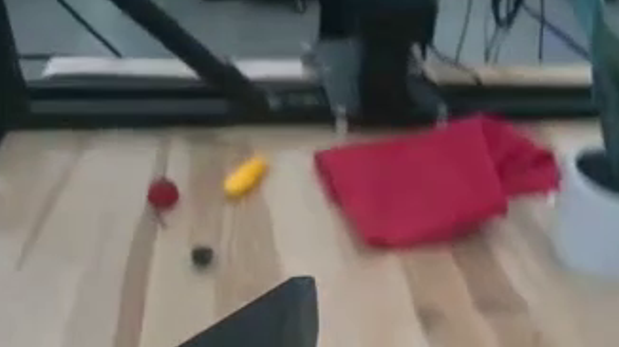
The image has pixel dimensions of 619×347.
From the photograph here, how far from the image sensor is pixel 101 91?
26.59 inches

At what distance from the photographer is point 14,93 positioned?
24.34 inches

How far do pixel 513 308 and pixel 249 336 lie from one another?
1.253 ft

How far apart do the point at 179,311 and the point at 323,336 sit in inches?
3.82

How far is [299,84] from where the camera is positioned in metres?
0.698

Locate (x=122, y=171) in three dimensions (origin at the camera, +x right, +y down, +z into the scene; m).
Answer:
(-0.158, -0.001, 0.573)

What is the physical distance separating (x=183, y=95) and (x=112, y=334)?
1.056ft

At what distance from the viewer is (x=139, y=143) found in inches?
24.26

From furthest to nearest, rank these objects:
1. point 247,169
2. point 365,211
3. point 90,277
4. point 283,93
point 283,93 > point 247,169 > point 365,211 > point 90,277

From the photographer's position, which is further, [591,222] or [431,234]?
[431,234]

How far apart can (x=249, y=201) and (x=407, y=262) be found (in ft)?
0.487

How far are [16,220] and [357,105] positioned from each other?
0.321 meters

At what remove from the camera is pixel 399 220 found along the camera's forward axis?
49.4 cm

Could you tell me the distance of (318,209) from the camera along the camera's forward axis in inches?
20.75

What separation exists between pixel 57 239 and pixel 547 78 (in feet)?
1.930

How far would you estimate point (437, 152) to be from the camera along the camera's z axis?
21.82 inches

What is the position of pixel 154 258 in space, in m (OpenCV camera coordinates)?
(-0.109, 0.062, 0.471)

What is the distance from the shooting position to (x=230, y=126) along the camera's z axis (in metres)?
0.650

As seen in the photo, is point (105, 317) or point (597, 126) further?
point (597, 126)

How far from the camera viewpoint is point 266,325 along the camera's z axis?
8.5 centimetres

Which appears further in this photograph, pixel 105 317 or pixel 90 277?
pixel 90 277

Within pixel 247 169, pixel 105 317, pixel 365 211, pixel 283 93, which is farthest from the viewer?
pixel 283 93

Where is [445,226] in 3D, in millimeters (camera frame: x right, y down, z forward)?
(109, 42, 482)
